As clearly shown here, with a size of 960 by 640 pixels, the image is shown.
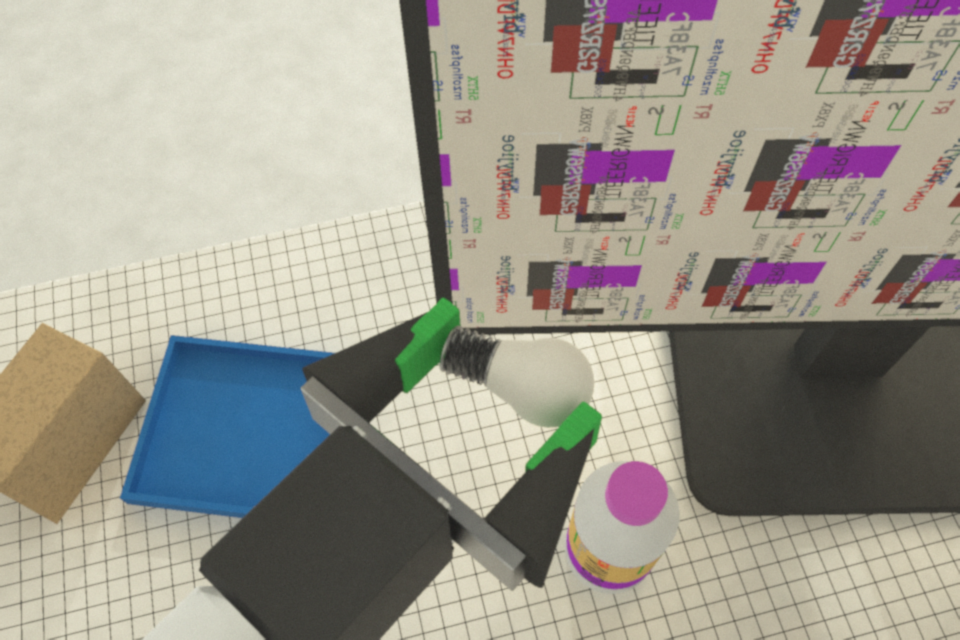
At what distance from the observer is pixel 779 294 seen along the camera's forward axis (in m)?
0.475

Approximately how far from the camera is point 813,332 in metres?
0.575

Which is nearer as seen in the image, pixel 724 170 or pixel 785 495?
pixel 724 170

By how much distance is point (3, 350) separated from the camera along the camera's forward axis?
2.068ft

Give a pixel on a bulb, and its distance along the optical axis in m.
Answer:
(523, 373), 0.280 m

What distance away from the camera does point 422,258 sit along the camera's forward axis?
660 mm

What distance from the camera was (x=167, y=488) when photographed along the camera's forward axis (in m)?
0.580

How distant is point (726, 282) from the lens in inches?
18.21

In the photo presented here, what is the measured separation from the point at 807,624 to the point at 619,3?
405 mm

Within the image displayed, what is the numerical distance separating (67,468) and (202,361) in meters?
0.110

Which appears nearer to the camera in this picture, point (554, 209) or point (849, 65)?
point (849, 65)

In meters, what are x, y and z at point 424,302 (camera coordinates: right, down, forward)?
(-0.040, -0.013, 0.643)

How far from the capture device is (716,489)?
0.567m

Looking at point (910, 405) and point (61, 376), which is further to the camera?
point (910, 405)

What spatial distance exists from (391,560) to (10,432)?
372 millimetres

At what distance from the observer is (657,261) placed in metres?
0.443

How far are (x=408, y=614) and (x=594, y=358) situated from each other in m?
0.210

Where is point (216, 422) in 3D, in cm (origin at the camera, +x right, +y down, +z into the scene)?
(-17.6, 6.9, 60.0)
